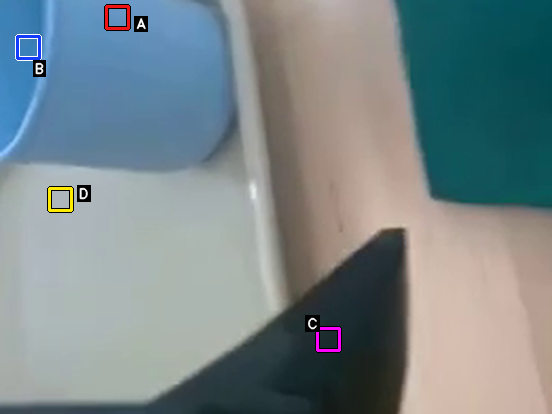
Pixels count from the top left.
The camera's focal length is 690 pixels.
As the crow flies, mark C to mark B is 30.1 cm.
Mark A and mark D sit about 22.6 cm from each other.
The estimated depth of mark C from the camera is 7.1 cm.
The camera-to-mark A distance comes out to 28.6 cm.
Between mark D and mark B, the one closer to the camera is mark B.
